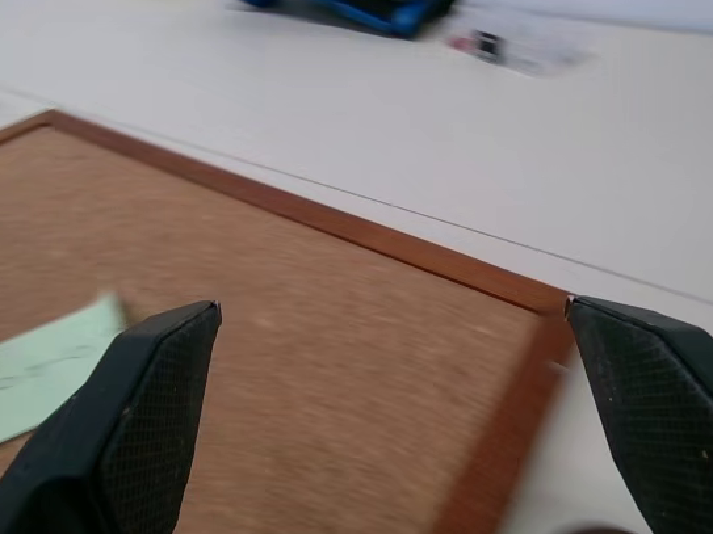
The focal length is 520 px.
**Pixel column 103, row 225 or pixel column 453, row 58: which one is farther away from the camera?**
Pixel column 453, row 58.

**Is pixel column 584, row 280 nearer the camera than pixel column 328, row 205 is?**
Yes.

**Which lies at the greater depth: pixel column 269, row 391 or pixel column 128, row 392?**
Pixel column 269, row 391.

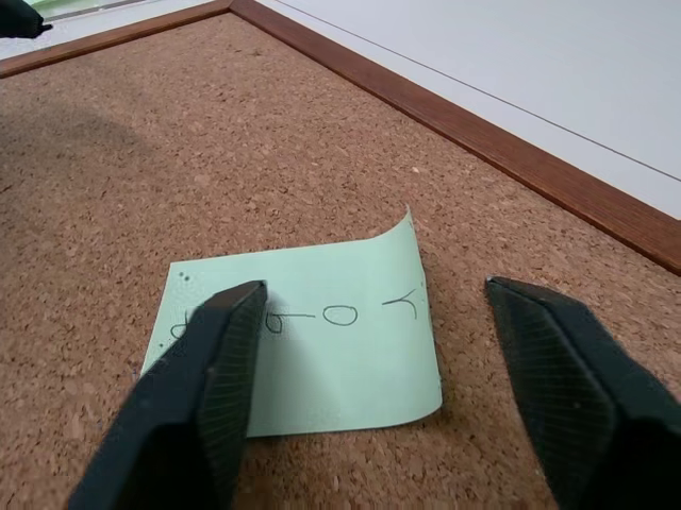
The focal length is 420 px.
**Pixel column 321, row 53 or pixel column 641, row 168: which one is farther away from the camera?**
Pixel column 321, row 53.

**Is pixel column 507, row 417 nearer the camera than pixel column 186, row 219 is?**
Yes.

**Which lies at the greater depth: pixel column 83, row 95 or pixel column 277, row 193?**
Pixel column 83, row 95.

